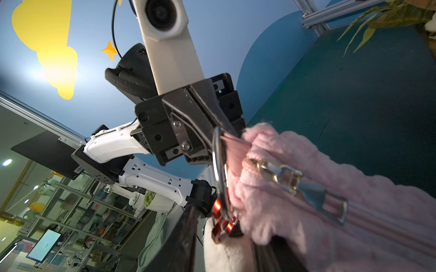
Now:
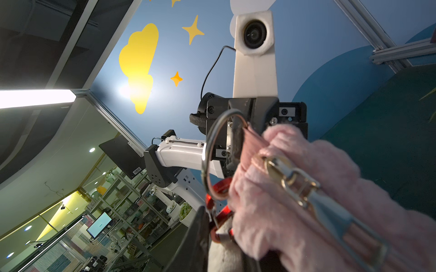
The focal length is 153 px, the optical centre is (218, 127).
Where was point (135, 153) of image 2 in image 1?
[73, 149]
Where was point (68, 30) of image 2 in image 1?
out of view
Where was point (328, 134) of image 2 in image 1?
[273, 96]
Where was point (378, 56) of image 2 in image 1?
[307, 21]
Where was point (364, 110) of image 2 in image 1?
[298, 70]
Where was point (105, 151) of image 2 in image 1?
[27, 156]
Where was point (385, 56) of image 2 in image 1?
[312, 20]
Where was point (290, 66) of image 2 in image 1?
[235, 31]
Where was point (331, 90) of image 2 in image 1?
[273, 54]
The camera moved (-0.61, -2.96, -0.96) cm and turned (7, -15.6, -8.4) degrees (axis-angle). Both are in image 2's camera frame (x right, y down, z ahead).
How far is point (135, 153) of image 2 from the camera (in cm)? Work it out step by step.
In image 1: (73, 149)
Lens distortion: small
Corrected for the turn = (73, 149) rotated by (-7, 15.6, 8.4) degrees = (133, 147)
Disparity in y = 147 - 153 = -6 px, too small to triangulate
Estimated depth ~ 87.4 cm
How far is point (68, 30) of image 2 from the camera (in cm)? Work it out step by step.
In image 1: out of view, so can't triangulate
Estimated depth ~ 178.9 cm
